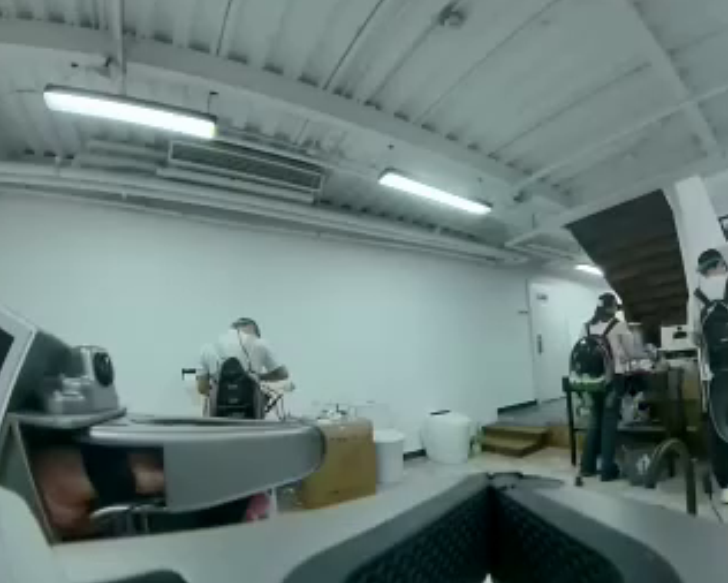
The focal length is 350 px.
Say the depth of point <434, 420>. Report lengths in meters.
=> 3.553 m
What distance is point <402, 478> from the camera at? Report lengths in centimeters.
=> 308.8 cm
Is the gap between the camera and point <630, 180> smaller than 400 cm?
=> yep
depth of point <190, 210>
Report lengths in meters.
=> 3.317 m
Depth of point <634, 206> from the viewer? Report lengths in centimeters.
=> 305.6 cm
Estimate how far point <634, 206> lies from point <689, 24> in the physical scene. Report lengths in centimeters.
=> 243.2 cm
